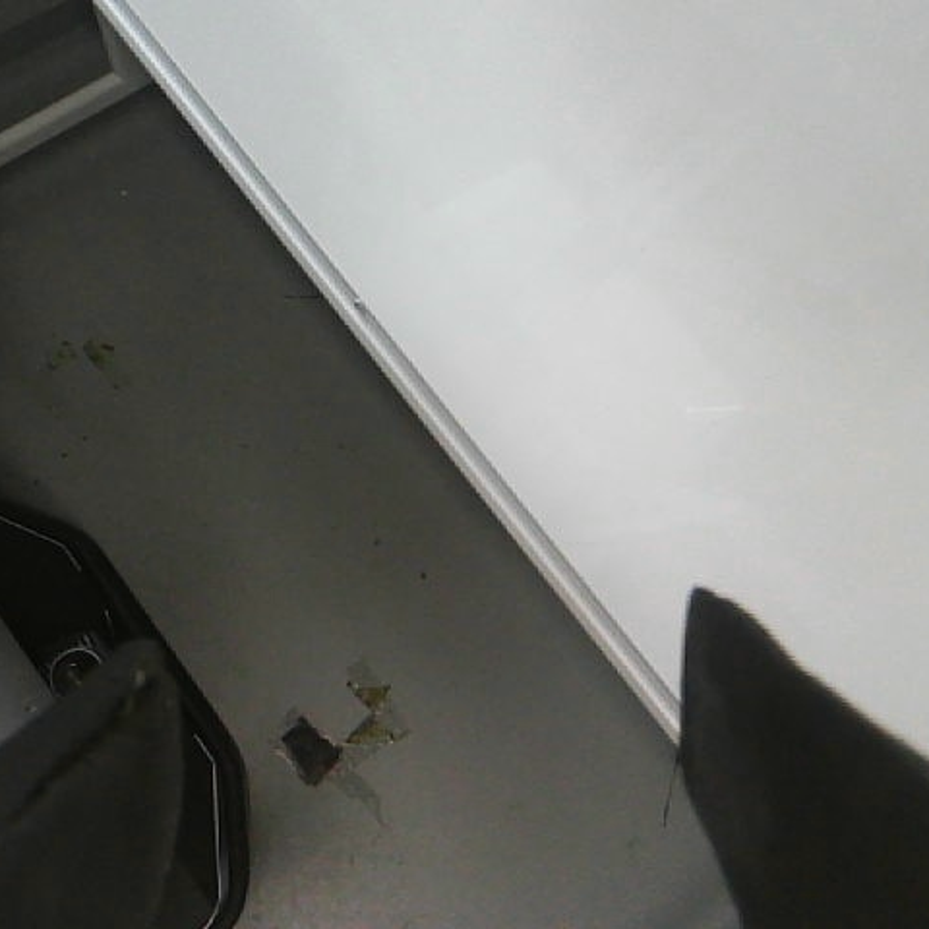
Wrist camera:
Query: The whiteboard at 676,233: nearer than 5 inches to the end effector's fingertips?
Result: no
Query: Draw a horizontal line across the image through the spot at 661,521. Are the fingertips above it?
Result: no
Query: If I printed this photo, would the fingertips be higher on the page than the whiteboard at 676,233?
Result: no
